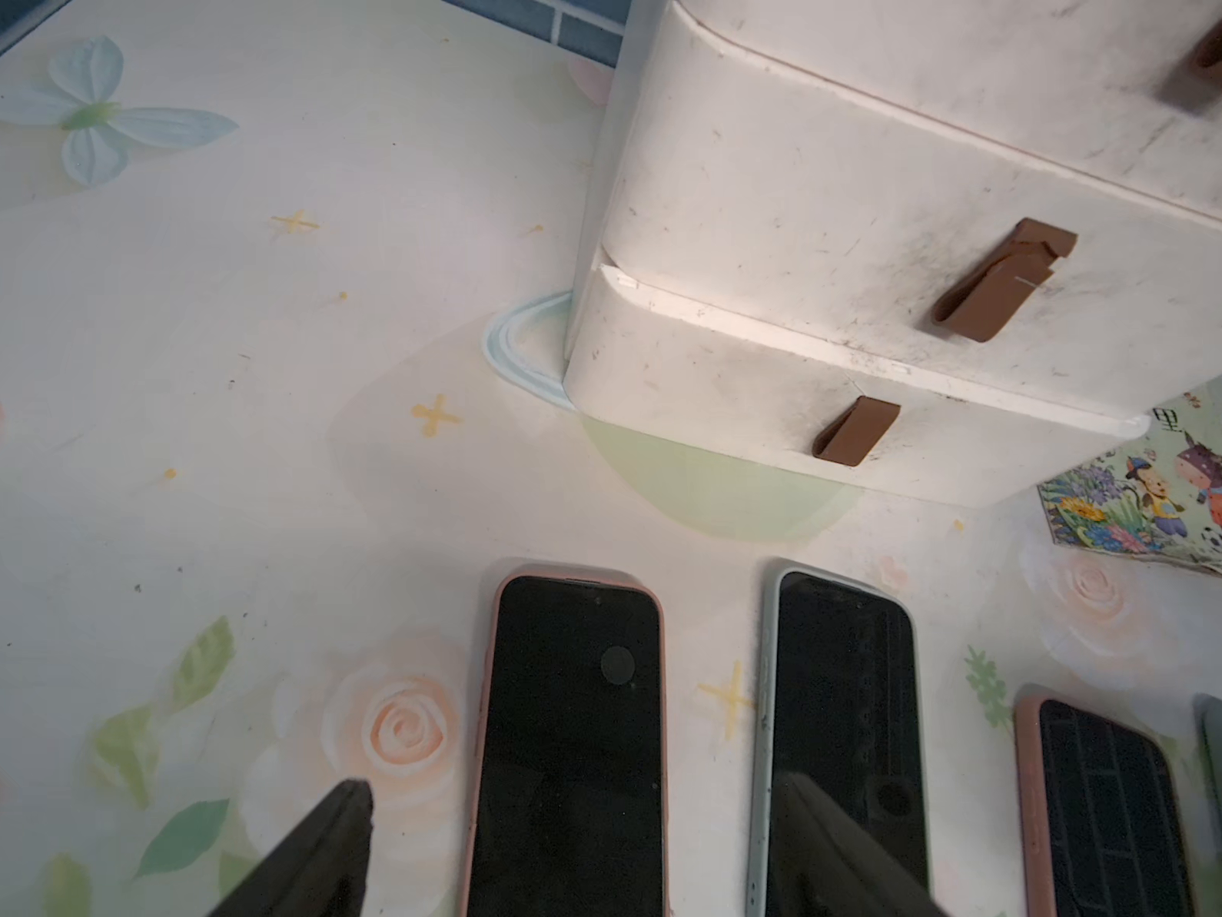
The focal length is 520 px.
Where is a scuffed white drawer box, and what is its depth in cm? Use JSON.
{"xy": [688, 373], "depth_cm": 23.1}
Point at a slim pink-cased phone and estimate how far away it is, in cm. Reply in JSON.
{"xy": [549, 571], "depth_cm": 23.0}
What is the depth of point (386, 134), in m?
0.324
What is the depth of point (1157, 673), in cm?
28.6
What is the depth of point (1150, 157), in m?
0.144
